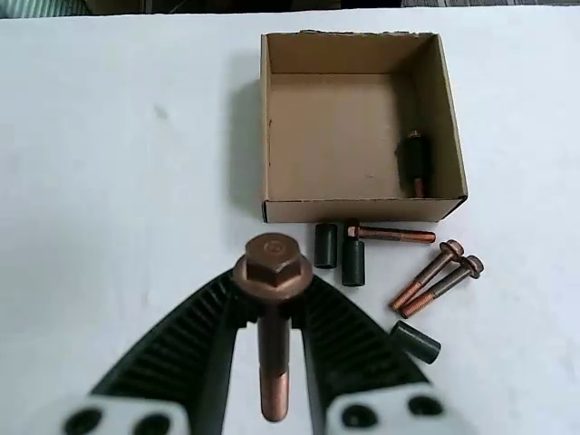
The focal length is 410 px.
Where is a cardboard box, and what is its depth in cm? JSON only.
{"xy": [354, 210], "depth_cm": 33.2}
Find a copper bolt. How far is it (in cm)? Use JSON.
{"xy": [274, 362], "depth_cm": 13.5}
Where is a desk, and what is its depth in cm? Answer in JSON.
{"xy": [109, 180], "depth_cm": 36.2}
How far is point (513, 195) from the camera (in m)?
0.36
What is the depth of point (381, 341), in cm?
9.6
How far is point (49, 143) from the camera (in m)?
0.38
